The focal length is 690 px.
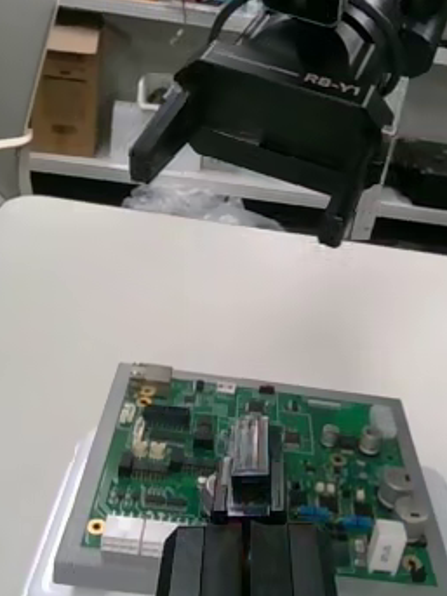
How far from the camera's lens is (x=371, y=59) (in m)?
0.358

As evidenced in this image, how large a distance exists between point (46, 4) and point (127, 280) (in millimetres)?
821

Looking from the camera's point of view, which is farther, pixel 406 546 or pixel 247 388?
pixel 247 388

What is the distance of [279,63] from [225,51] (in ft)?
0.094

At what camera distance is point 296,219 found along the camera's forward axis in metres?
2.828

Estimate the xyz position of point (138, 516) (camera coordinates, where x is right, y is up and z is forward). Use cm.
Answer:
(-4.2, -11.0, 35.8)

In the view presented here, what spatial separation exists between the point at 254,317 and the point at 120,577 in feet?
1.717

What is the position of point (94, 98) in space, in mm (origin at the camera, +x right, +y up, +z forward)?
(-487, 763, 2568)

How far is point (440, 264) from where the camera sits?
1052 millimetres

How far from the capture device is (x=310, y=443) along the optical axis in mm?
417

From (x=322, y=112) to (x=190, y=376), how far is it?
8.05 inches

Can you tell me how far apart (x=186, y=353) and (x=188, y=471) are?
36.2 cm

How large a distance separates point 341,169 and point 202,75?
89mm

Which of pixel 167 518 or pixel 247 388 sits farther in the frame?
pixel 247 388

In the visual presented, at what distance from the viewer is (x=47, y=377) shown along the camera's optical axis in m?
0.677

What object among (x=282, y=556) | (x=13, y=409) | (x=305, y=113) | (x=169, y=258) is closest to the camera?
(x=282, y=556)

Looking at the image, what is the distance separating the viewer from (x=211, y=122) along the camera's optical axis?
14.47 inches

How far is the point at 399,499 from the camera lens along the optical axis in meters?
0.372

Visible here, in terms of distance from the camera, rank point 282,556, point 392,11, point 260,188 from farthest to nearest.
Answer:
point 260,188 > point 392,11 > point 282,556

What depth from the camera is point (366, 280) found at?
0.963 m

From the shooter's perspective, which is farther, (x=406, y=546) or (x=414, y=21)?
(x=414, y=21)

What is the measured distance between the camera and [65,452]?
595 mm

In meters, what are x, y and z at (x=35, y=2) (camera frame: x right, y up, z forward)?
(-0.394, 0.622, 1.403)
